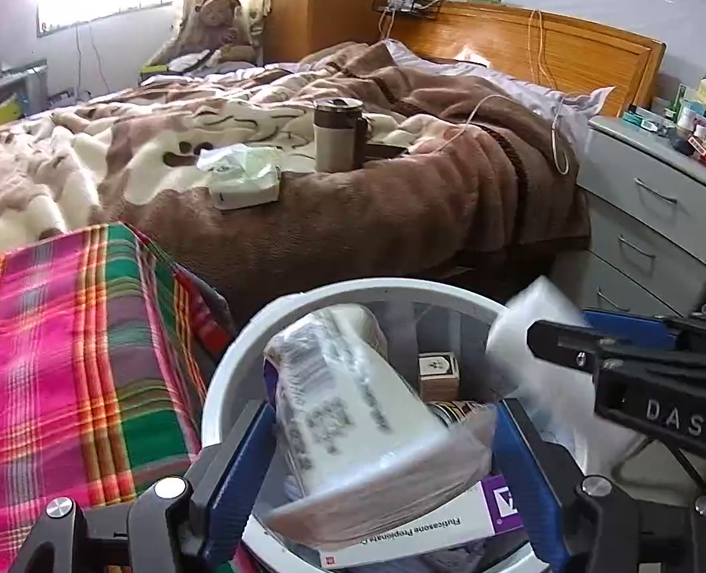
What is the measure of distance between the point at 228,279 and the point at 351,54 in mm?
1313

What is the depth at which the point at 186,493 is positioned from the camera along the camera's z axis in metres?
0.073

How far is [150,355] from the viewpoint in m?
0.255

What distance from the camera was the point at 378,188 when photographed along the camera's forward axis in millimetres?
630

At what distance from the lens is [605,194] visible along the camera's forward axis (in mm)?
747

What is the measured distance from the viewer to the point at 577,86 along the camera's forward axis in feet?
3.419

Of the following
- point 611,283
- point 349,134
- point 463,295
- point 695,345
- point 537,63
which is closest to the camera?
point 695,345

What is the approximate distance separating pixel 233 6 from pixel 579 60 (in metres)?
1.986

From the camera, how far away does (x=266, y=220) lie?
0.559m

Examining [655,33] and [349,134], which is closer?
[349,134]

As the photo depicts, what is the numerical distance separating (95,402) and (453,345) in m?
0.272

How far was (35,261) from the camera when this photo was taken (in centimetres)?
33.1

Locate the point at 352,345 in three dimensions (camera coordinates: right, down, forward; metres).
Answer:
(0.000, 0.016, 0.114)

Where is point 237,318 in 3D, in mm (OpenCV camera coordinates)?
(-156, 42, 538)

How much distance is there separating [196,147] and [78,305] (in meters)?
0.528

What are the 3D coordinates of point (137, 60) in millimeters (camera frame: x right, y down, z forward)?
(-1346, -1382, 1987)

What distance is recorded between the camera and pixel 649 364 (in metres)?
0.105

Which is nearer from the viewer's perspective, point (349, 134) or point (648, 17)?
point (349, 134)

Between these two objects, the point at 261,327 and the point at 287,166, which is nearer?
the point at 261,327

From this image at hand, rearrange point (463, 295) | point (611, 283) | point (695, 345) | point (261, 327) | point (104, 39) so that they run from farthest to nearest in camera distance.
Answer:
point (104, 39) → point (611, 283) → point (463, 295) → point (261, 327) → point (695, 345)

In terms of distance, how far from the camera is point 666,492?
1.975 feet

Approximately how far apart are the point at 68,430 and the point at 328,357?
201 mm

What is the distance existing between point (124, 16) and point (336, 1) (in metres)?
1.332
